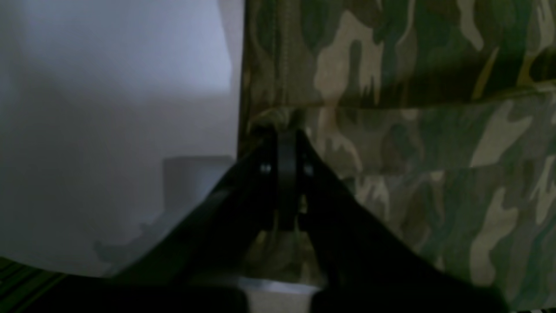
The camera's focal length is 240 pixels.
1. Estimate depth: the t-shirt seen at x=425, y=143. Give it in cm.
12.3 centimetres
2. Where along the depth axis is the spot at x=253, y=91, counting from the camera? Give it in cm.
13.0 centimetres
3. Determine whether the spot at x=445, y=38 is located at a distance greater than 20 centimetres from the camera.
No
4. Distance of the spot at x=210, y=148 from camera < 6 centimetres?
No
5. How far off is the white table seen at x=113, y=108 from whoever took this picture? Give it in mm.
150 millimetres
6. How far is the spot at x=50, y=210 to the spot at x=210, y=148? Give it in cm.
13.9 centimetres
